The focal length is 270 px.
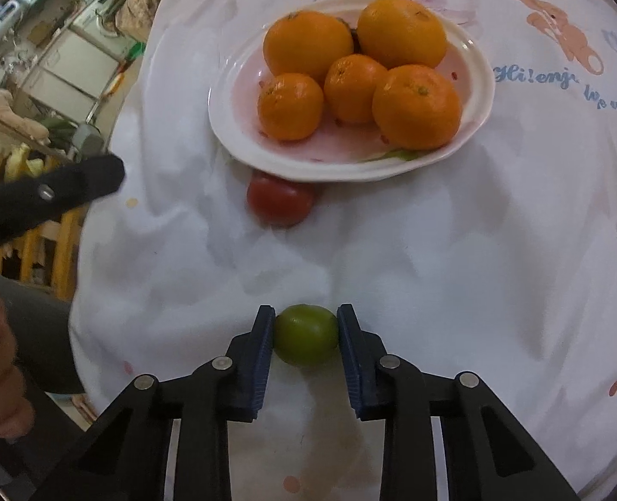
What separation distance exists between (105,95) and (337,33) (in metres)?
2.482

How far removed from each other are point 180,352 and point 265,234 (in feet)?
0.297

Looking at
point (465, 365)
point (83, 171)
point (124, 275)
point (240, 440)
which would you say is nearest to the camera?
point (83, 171)

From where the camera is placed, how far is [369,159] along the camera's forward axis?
0.133m

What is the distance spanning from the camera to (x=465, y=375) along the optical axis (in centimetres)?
6.5

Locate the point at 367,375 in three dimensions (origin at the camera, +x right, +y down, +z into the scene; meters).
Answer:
(0.018, 0.038, 0.074)

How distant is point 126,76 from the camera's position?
4.733ft

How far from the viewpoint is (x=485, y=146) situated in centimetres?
11.9

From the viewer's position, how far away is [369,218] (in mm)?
137

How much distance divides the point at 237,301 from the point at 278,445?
0.086 m

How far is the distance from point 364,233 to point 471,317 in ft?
0.229

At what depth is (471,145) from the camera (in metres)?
0.123

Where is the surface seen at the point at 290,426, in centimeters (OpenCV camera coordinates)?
(-0.9, 9.3, 11.8)

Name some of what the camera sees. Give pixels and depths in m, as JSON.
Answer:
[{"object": "white oval plate", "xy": [475, 67], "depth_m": 0.116}, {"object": "small green fruit", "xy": [305, 334], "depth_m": 0.110}, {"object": "red tomato", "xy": [280, 200], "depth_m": 0.138}]

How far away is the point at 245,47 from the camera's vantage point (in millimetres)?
172

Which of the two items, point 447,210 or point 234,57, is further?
point 234,57

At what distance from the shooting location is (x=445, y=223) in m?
0.123

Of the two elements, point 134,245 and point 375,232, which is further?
point 134,245
